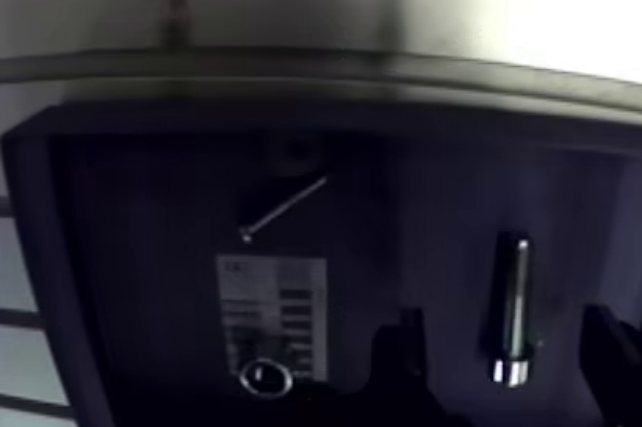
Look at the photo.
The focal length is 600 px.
<question>Is the white label too wide to fit between the fingers when they open to 10 millimeters?</question>
<answer>Yes</answer>
<question>When the black tray seen at (43, 282) is moved to the white label, does it go right or left in the photo?</question>
<answer>Right</answer>
